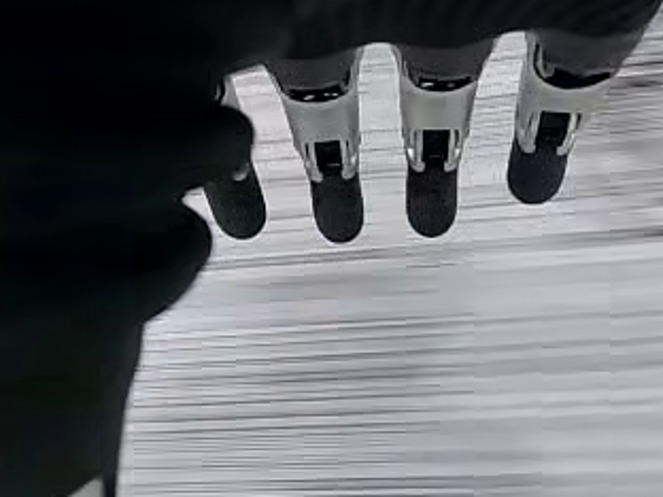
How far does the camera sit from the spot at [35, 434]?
around 5.2 centimetres
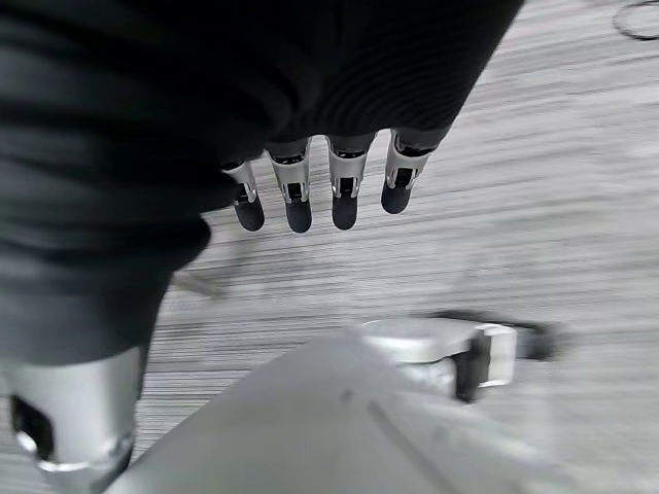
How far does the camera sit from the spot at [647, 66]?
around 61.6 centimetres
